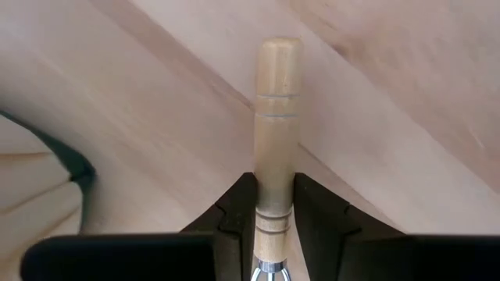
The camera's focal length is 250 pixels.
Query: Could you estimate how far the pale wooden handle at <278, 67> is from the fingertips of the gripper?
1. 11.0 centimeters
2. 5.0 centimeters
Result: 2. 5.0 centimeters
